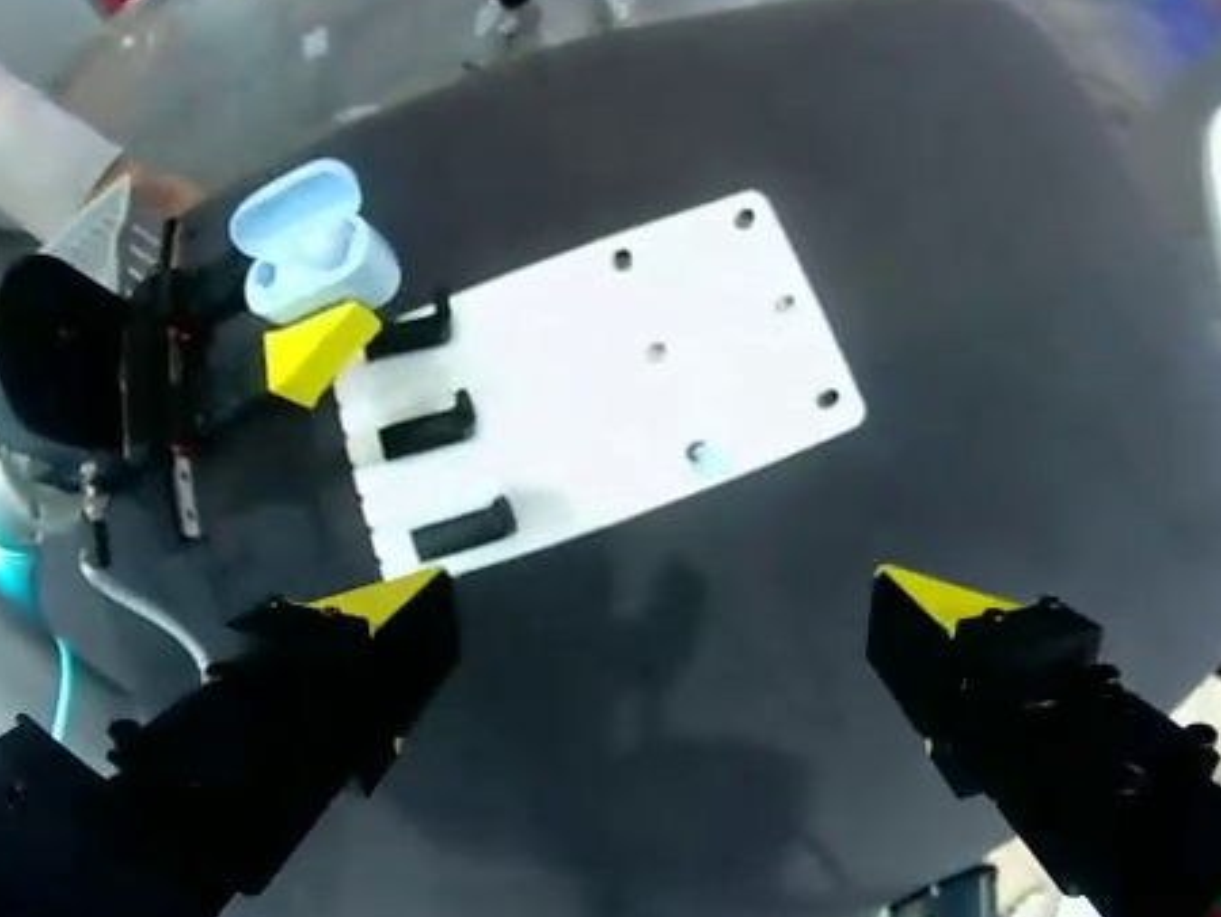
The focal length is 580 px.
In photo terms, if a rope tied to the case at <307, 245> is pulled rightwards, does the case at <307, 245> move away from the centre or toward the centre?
Toward the centre

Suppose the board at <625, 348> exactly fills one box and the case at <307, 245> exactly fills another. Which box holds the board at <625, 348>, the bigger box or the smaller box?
The bigger box

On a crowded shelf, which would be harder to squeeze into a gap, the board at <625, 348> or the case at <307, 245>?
The board

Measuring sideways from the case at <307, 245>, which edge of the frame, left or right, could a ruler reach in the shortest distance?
Left

